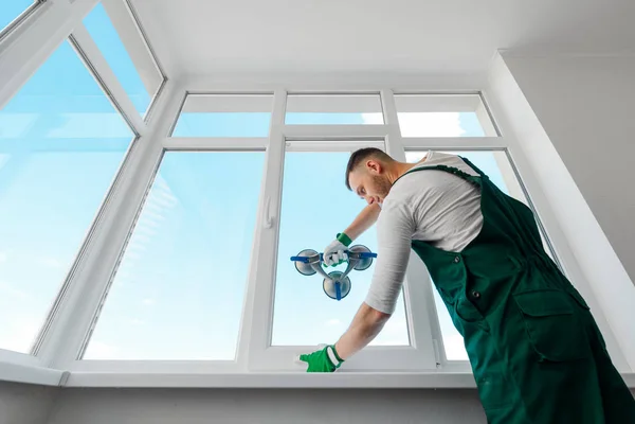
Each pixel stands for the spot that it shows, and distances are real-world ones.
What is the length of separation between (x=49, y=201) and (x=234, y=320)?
2.90ft

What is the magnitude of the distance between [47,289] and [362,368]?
128cm

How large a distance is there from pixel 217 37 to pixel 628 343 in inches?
106

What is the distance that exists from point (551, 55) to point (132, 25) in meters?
2.78

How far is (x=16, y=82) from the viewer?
39.9 inches

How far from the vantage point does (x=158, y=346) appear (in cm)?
123

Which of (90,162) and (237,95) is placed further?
(237,95)

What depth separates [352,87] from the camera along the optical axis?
2.19 m

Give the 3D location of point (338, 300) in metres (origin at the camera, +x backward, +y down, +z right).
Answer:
(-1.31, 0.40, 0.09)

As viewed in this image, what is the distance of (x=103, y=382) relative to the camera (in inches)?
37.6

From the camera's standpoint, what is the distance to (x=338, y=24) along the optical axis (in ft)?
6.28

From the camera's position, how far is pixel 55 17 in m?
1.18

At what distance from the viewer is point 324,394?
3.23 ft

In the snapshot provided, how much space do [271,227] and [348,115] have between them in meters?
1.02

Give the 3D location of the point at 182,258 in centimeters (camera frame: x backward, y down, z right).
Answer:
(-146, 23, -67)

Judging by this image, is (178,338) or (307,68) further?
(307,68)

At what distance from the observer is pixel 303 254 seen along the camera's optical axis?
1.27 metres

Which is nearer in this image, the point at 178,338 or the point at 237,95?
the point at 178,338

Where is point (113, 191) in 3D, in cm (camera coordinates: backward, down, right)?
(-152, -11, -105)

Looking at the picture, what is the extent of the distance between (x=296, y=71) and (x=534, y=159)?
1.67m

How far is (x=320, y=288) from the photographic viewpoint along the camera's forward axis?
1388mm

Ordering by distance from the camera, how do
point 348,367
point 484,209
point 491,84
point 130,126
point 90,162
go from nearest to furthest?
point 484,209 < point 348,367 < point 90,162 < point 130,126 < point 491,84

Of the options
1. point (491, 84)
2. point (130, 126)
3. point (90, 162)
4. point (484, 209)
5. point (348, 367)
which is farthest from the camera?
point (491, 84)
